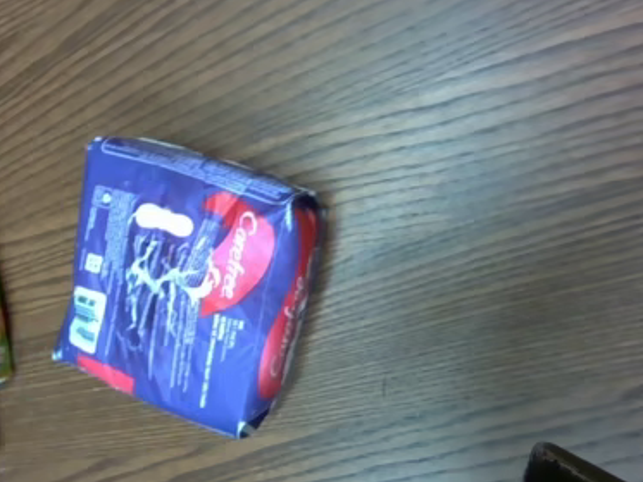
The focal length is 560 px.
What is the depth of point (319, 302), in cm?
30.9
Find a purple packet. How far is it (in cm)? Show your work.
Pixel: (197, 229)
Edge pixels: (146, 399), (217, 160)
Span in the image = √((217 − 146)² + (399 − 160)²) = 249 px
Physical span ≈ 12.6 cm
Distance from the camera = focal length × physical span ÷ span in the image = 560 × 12.6 ÷ 249 = 28.3 cm
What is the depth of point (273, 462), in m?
0.329
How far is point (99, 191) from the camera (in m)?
0.284
